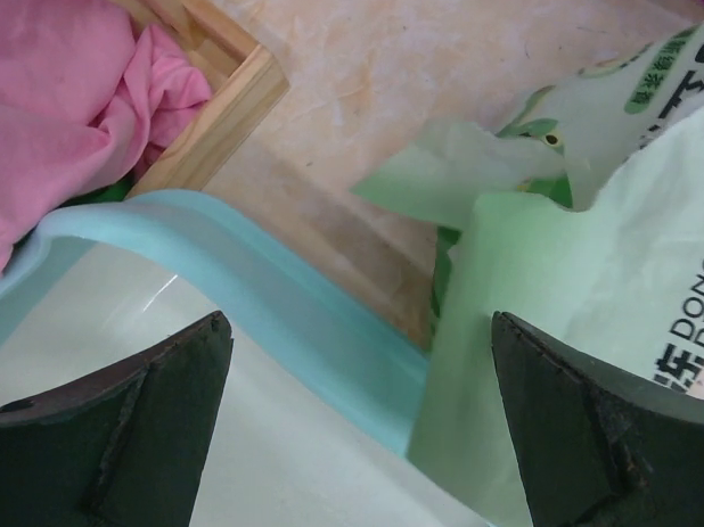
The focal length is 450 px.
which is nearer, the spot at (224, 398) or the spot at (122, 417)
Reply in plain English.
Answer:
The spot at (122, 417) is the nearer one.
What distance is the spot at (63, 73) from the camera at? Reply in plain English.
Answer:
About 32.9 cm from the camera.
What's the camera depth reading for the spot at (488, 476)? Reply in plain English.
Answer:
Roughly 13.6 cm.
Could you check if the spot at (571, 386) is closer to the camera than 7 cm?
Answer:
No.
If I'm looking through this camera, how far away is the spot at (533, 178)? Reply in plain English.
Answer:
Looks like 21.6 cm.
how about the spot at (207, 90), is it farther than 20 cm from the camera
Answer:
Yes.
